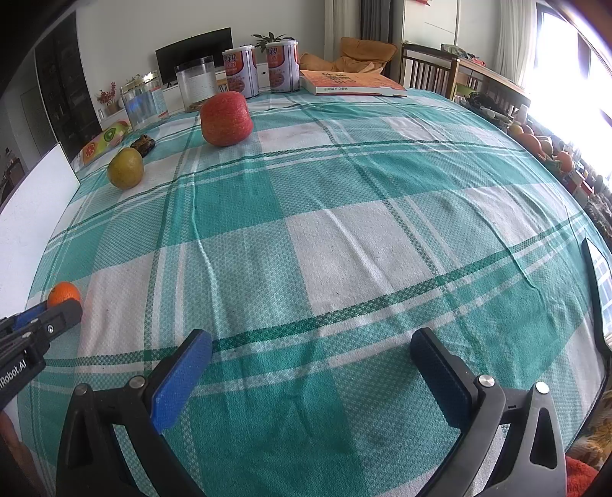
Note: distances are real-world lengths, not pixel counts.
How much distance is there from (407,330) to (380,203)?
10.1cm

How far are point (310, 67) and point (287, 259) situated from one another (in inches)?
78.27

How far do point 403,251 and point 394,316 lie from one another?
0.047m

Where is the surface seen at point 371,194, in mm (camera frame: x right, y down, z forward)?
(49, -55, 178)

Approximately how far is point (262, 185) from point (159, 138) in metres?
0.284

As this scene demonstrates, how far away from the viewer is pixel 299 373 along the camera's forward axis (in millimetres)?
102

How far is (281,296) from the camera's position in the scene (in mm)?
126

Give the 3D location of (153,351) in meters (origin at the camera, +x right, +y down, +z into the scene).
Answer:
(-0.088, 0.049, 0.105)

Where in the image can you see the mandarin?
(64, 293)

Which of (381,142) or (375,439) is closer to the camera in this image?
(375,439)

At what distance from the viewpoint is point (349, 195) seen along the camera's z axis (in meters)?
0.177

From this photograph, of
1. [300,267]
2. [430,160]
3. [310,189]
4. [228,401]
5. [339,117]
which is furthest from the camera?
[339,117]

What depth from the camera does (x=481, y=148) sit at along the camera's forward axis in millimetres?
255

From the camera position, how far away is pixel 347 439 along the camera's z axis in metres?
0.082

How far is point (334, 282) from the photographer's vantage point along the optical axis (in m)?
0.131

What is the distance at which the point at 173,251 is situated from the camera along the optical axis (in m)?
0.147

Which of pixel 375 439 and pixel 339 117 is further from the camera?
pixel 339 117

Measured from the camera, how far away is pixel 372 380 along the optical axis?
9.9cm
